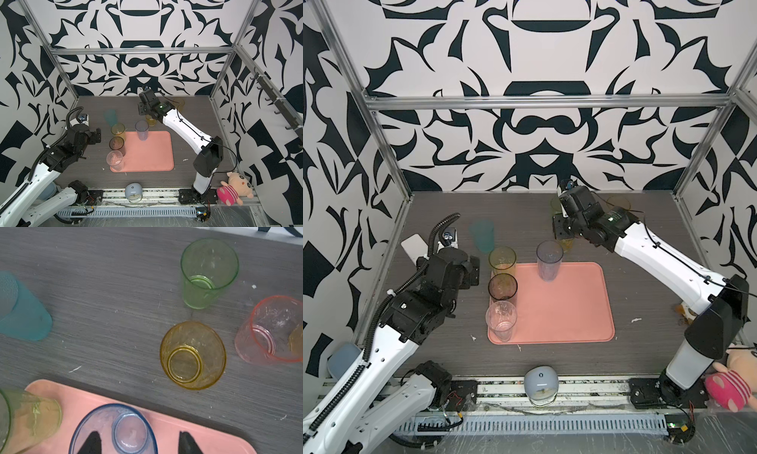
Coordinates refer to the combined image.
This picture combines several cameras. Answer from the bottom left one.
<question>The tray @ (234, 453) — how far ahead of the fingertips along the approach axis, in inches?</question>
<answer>It's 4.8 in.</answer>
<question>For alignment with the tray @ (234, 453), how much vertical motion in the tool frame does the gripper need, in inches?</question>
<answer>Should be 7.9 in down.</answer>
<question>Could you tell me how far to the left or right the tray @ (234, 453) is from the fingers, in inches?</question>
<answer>Around 5.5 in right.</answer>
